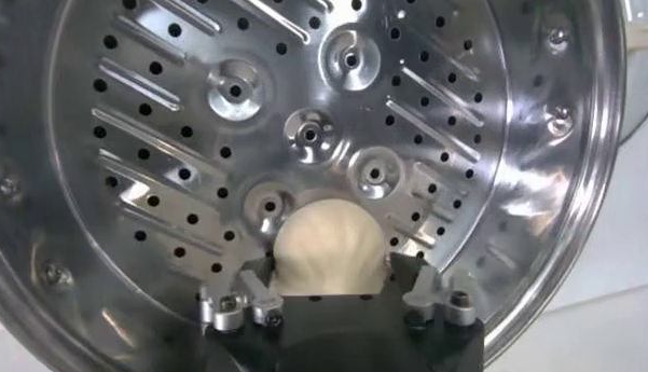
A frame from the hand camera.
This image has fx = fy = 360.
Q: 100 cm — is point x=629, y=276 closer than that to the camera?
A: yes
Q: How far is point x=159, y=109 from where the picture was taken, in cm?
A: 19.8
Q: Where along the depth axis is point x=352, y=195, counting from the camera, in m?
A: 0.237
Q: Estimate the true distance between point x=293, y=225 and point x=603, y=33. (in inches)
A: 8.1
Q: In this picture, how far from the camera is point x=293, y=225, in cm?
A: 24.5
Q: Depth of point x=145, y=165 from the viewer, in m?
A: 0.202
